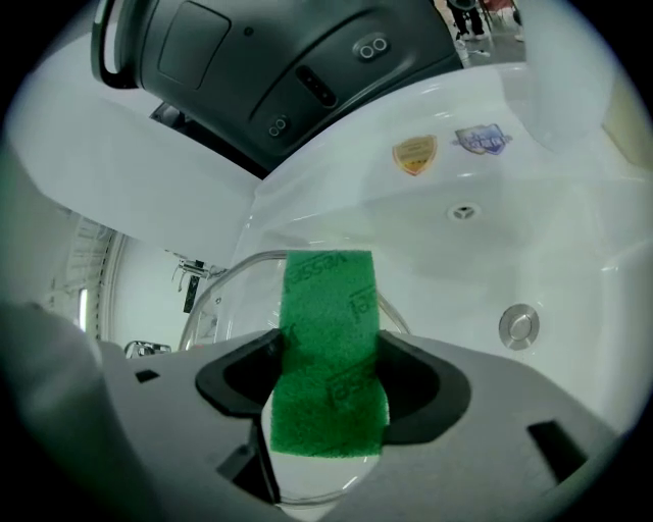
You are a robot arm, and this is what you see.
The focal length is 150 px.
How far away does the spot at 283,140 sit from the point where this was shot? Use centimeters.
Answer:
~28.8 cm.
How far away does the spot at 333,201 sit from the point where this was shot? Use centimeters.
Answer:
~16.2 cm.
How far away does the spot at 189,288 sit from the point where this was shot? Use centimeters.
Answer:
~101.9 cm.
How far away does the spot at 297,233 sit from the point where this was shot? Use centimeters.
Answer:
~23.1 cm.
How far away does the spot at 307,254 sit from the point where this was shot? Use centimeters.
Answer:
~10.8 cm.
